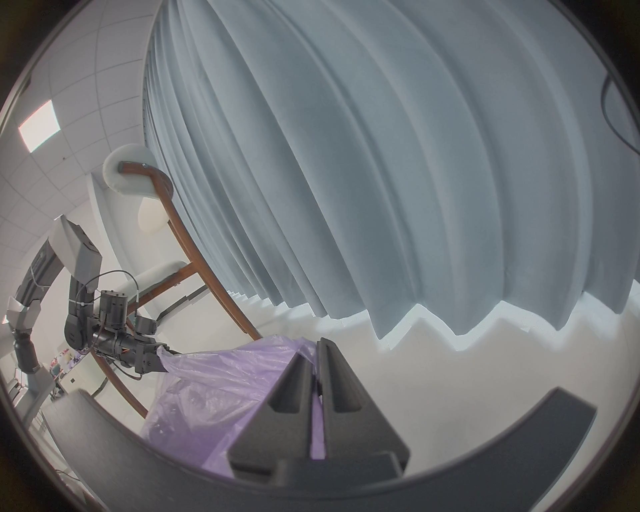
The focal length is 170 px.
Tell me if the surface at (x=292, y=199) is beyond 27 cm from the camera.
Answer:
Yes.
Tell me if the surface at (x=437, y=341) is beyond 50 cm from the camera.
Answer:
No.
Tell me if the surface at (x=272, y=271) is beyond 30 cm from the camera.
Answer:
Yes.
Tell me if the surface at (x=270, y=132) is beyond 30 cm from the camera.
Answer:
Yes.
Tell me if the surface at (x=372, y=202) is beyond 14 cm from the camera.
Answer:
Yes.
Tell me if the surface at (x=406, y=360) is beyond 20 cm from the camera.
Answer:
Yes.
